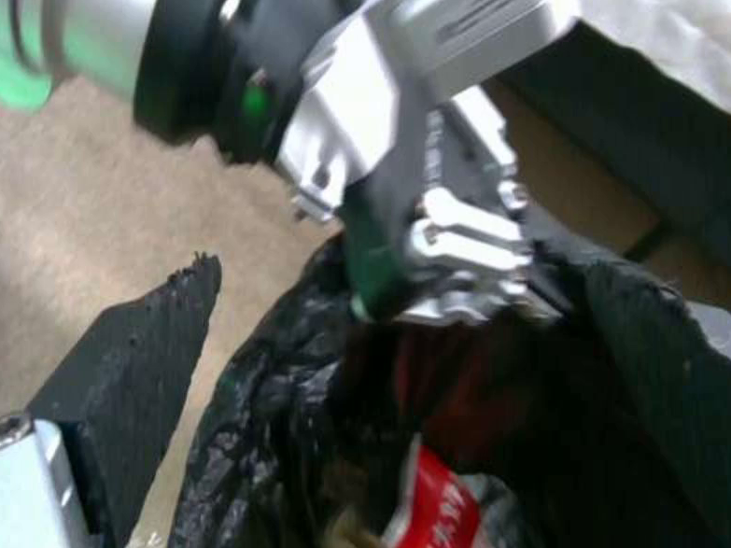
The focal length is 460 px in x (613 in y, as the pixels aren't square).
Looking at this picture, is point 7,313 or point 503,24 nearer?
point 503,24

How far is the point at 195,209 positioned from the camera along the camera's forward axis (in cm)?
60.2

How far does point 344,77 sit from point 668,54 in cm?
46.7

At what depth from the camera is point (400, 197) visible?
0.162 meters

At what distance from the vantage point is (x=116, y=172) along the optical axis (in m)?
0.577

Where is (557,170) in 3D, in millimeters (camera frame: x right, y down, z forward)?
(337, -137, 793)

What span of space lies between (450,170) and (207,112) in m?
0.091

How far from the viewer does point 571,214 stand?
827 mm

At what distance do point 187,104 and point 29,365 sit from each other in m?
0.418

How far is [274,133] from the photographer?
150 millimetres

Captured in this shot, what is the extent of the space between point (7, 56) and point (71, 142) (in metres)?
0.504

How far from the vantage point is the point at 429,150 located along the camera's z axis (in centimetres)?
16.8

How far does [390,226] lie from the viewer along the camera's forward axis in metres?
0.161

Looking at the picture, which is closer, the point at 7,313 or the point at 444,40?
the point at 444,40

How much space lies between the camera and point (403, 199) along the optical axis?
0.533 ft

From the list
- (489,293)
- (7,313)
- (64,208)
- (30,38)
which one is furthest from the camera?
(64,208)

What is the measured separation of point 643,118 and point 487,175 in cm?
52.7

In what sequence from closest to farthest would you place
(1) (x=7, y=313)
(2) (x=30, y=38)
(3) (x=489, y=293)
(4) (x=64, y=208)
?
(2) (x=30, y=38)
(3) (x=489, y=293)
(1) (x=7, y=313)
(4) (x=64, y=208)

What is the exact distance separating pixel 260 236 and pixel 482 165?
18.41 inches

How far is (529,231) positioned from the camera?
0.650ft

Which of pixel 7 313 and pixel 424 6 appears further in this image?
pixel 7 313

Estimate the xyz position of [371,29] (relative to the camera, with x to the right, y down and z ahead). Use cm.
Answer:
(0.2, -5.8, 14.3)

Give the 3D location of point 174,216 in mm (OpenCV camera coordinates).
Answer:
(-248, -57, 590)
